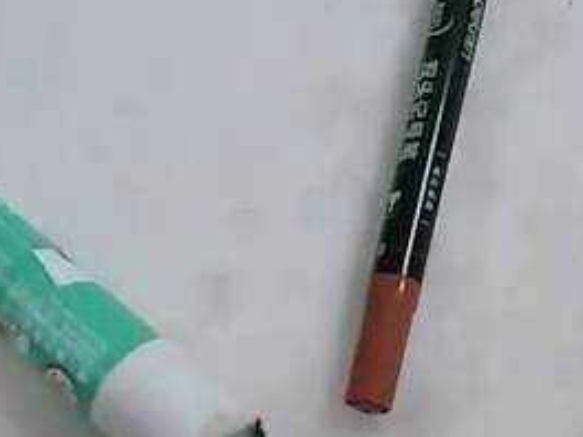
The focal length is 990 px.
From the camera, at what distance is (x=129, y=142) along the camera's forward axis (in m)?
0.21

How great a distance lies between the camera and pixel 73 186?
0.685 ft

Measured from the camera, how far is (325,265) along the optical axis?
0.19m

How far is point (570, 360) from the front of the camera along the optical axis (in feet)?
0.58

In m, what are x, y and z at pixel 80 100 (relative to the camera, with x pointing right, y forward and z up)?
(-0.045, 0.219, 0.025)

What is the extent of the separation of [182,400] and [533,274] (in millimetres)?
70

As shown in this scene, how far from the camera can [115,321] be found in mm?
176

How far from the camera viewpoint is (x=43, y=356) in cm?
17.6

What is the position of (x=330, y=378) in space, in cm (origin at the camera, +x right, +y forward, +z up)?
(0.7, 18.3, -3.0)

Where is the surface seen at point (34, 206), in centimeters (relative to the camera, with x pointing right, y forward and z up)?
(-5.3, 20.8, 0.2)

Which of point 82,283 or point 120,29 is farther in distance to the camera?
point 120,29

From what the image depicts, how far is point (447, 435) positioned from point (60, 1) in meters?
0.13

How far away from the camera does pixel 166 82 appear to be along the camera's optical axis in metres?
0.22

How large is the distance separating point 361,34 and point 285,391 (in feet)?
0.27

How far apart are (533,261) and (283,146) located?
56 mm

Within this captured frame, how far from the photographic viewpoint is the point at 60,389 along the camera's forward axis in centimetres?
17.7

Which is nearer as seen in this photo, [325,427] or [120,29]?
[325,427]

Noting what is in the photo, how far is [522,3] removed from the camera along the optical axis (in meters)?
0.21

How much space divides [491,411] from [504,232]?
1.41 inches

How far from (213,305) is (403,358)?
3.9 cm
